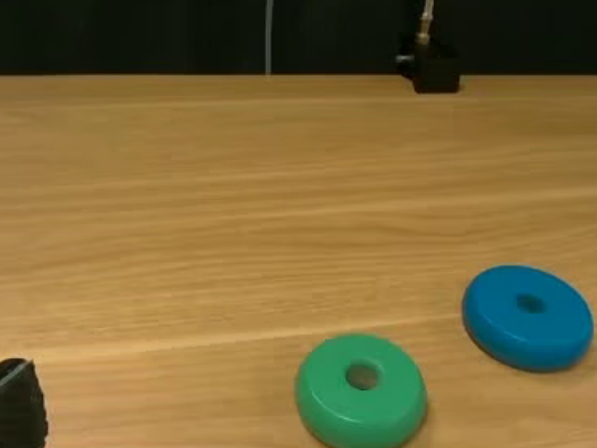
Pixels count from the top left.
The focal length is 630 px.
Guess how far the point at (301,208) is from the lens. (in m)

around 0.42 m

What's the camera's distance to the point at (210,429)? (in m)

around 0.27 m

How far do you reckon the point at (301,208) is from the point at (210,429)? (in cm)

around 18 cm

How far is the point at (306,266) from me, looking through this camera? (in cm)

around 37 cm

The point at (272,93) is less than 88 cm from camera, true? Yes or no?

yes

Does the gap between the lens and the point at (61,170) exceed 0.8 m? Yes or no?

no

